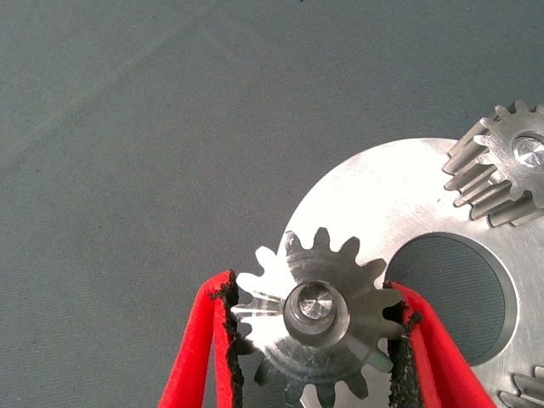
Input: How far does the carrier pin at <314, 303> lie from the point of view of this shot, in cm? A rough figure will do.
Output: 8 cm.
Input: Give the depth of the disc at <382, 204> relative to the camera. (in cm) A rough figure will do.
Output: 13 cm.
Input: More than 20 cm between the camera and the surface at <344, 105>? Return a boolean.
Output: False
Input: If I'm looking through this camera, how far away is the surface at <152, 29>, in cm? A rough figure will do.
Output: 17 cm.
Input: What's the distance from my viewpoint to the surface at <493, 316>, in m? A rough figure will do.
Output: 0.13 m.
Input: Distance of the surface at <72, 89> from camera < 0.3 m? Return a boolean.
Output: True
